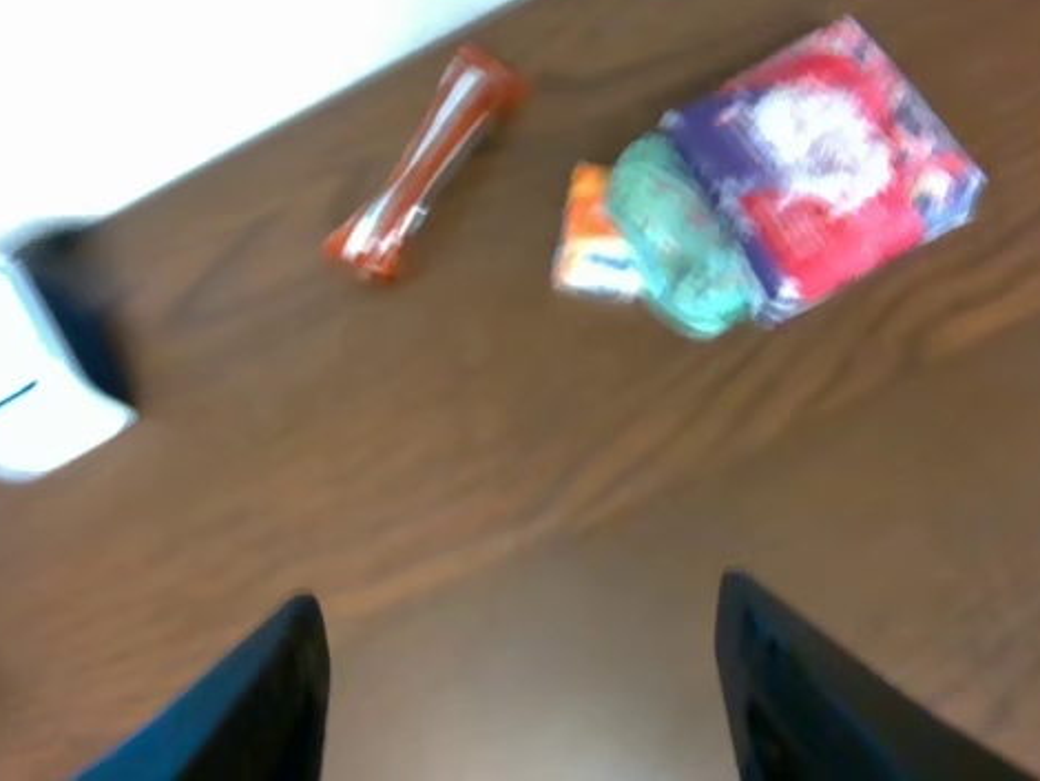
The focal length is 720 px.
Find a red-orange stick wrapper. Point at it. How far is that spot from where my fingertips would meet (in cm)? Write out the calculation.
Where the fingertips would meet: pixel (498, 643), depth ≈ 9.5 cm
Red-orange stick wrapper: pixel (479, 87), depth ≈ 47.5 cm
Forward = object depth − fingertip depth = 47.5 − 9.5 = 38.0 cm
Right of the fingertips ≈ -1.4 cm
Down from the fingertips ≈ -22.9 cm
Straight-line distance = √(forward² + right² + down²) = √(38.0² + (-1.4)² + (-22.9)²) = 44.4 cm
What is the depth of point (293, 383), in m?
0.48
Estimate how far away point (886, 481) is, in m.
0.40
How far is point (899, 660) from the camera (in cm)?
37.5
